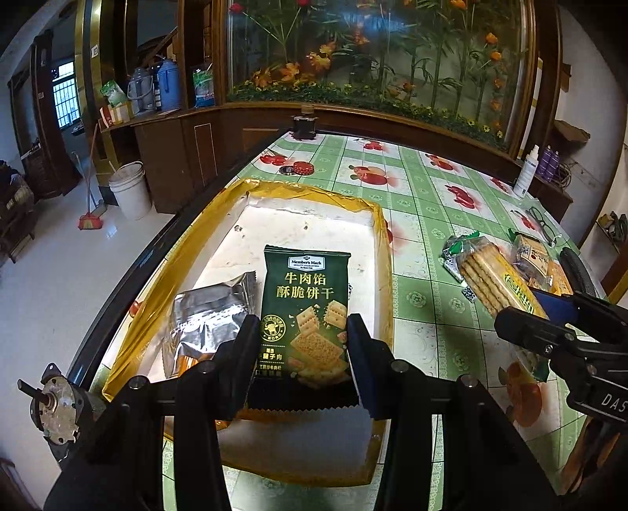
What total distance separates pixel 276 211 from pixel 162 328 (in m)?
0.206

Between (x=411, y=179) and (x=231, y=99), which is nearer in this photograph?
(x=411, y=179)

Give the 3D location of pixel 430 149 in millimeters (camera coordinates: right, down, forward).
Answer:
(703, -594, 1096)

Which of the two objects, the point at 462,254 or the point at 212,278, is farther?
the point at 212,278

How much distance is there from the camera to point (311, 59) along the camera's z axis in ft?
3.059

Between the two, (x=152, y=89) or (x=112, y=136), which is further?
(x=112, y=136)

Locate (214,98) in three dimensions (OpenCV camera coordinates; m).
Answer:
(-0.511, -0.929, 1.125)

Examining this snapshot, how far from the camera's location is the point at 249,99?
1143mm

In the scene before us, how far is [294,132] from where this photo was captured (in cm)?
57.1

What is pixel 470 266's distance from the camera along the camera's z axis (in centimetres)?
11.5

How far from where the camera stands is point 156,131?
44.67 inches

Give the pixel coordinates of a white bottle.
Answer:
(526, 173)

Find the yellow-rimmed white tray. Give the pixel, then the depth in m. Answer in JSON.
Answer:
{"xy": [314, 197], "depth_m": 0.304}

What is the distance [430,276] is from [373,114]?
44.03 inches

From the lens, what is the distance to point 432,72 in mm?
876

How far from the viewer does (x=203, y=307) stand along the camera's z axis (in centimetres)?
18.1

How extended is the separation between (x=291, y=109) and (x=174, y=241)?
115.1 cm

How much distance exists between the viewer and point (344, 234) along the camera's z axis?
0.294m

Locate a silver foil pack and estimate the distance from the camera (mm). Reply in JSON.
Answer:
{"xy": [208, 318], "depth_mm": 176}

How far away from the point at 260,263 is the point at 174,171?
143.6 cm
